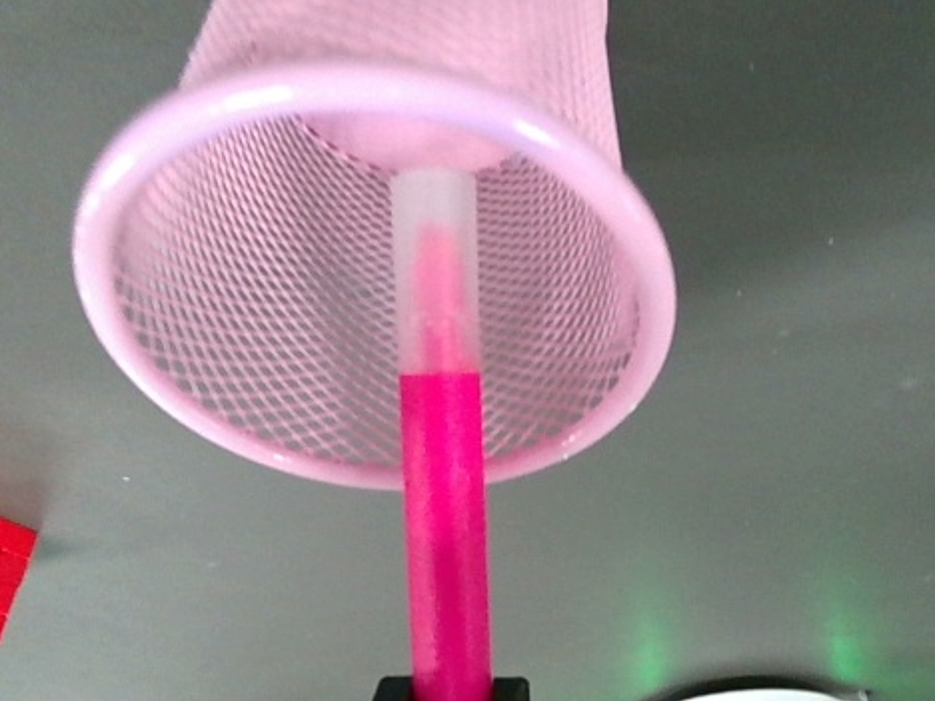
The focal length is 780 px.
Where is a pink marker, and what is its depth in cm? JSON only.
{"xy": [448, 576], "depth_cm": 13.5}
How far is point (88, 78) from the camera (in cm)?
18.6
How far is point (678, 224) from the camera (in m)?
0.22
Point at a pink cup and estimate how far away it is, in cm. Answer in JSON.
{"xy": [258, 306], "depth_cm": 15.6}
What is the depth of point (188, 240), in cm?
14.0
